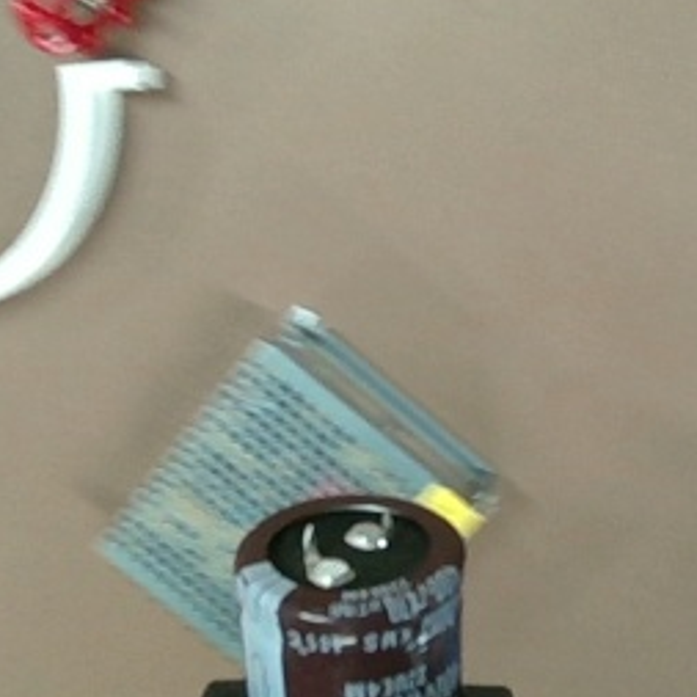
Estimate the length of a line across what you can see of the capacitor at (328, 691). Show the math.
Real size ≈ 2.8 cm
Edges: (249, 691), (461, 691)
Size in pixels = 461 - 249 = 212 px
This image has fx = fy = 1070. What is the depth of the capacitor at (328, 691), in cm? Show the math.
Distance = focal length · real size / size in pixels = 1070 · 2.8 / 212 = 14.1 cm
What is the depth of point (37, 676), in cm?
46.9
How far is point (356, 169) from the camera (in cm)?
39.3
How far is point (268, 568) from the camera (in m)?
0.138
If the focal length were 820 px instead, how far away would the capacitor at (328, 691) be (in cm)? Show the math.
Distance = focal length · real size / size in pixels = 820 · 2.8 / 212 = 10.8 cm
